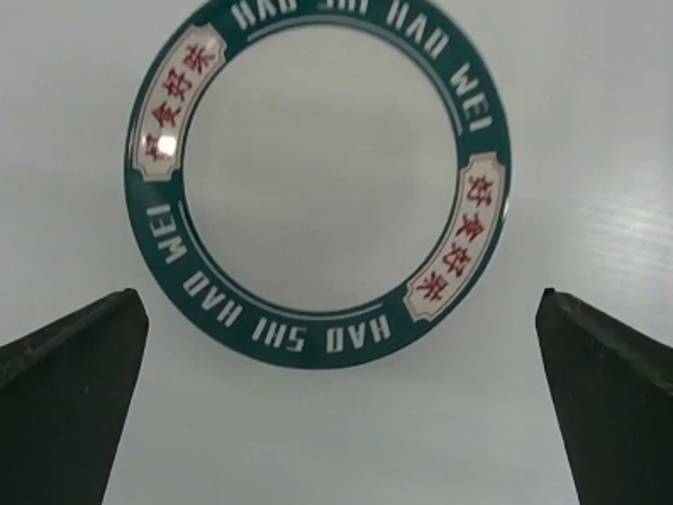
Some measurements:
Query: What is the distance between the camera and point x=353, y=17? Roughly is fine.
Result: roughly 0.30 metres
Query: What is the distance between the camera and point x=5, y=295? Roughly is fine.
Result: roughly 0.37 metres
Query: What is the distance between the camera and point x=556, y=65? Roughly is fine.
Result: roughly 0.28 metres
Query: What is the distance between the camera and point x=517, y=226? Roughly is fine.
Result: roughly 0.29 metres
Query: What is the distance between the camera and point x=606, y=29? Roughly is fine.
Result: roughly 0.27 metres
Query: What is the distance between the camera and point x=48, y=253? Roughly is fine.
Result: roughly 0.36 metres
